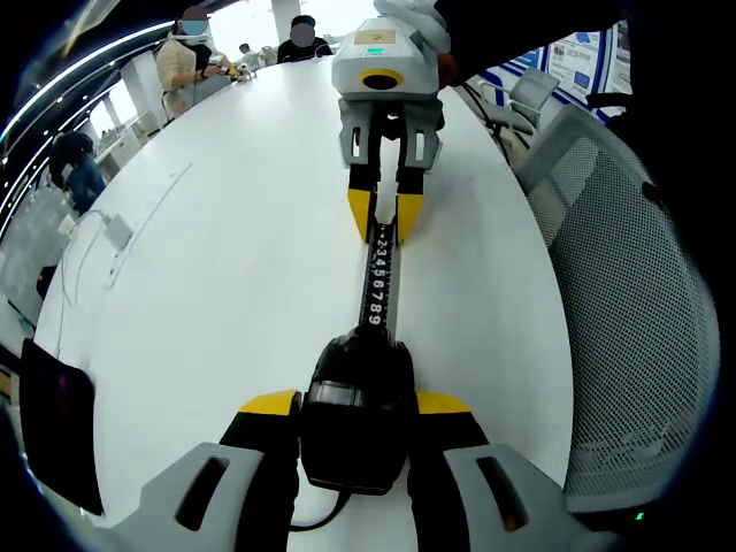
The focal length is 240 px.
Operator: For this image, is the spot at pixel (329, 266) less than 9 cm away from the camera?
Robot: nope
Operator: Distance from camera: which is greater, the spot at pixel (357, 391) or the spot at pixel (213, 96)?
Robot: spot at pixel (213, 96)
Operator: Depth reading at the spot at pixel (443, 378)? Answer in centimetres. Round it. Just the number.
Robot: 17
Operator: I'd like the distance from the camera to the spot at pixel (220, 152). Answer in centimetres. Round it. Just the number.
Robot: 38
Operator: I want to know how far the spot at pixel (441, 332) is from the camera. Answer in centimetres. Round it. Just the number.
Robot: 18
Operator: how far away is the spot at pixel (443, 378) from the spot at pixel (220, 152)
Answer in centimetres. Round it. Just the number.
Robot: 52
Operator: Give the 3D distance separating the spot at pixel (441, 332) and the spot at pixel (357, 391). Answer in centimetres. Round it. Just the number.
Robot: 12
